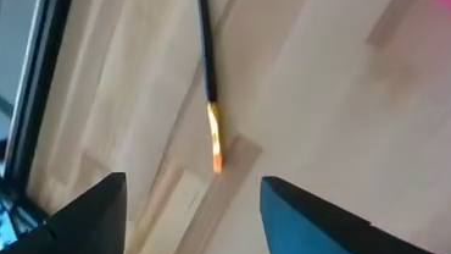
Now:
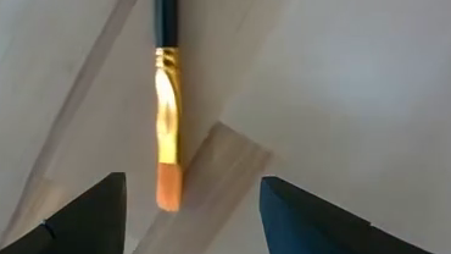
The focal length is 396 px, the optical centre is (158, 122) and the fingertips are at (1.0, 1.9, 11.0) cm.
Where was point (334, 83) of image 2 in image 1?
[287, 118]
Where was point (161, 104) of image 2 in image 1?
[211, 131]
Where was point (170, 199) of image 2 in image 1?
[218, 167]
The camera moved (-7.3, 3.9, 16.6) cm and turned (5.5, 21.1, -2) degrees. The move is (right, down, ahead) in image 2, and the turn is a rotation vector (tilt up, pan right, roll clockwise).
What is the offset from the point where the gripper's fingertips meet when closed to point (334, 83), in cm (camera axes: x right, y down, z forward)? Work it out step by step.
In image 1: (287, 118)
Lens distortion: small
Without the rotation = (287, 118) rotated by (-5.5, -21.1, 2) degrees = (136, 158)
Shift in x = 136 - 334 = -198 px
Pixels from centre = 136 - 158 = -22 px
Depth = (focal length * move right - pixels from centre * move ahead) / shift = (396 * (-7.3) - (-22) * 16.6) / (-198) = (-2890.8 - (-365.2)) / (-198) = -2525.6 / (-198) = 12.8 cm
Right of the camera = (x - centre x) * depth / focal length = (334 - 158) * 12.8 / 396 = 5.7 cm
Down from the camera = (y - centre y) * depth / focal length = (83 - 122) * 12.8 / 396 = -1.3 cm
Offset = (right, down, depth) - fingertips = (5.7, -1.3, 12.8) - (1.0, 1.9, 11.0) = (4.7, -3.2, 1.8) cm
If I closed now, would that point be between the fingertips? no
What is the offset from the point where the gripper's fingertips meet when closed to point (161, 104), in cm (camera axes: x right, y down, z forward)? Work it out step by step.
In image 1: (211, 131)
Lens distortion: small
Without the rotation = (211, 131) rotated by (-5.5, -21.1, 2) degrees = (62, 169)
Shift in x = 62 - 161 = -99 px
Pixels from centre = 62 - 158 = -96 px
Depth = (focal length * move right - pixels from centre * move ahead) / shift = (396 * (-7.3) - (-96) * 16.6) / (-99) = (-2890.8 - (-1593.6)) / (-99) = -1297.2 / (-99) = 13.1 cm
Right of the camera = (x - centre x) * depth / focal length = (161 - 158) * 13.1 / 396 = 0.1 cm
Down from the camera = (y - centre y) * depth / focal length = (104 - 122) * 13.1 / 396 = -0.6 cm
Offset = (right, down, depth) - fingertips = (0.1, -0.6, 13.1) - (1.0, 1.9, 11.0) = (-0.9, -2.5, 2.1) cm
If I closed now, would that point be between the fingertips? no
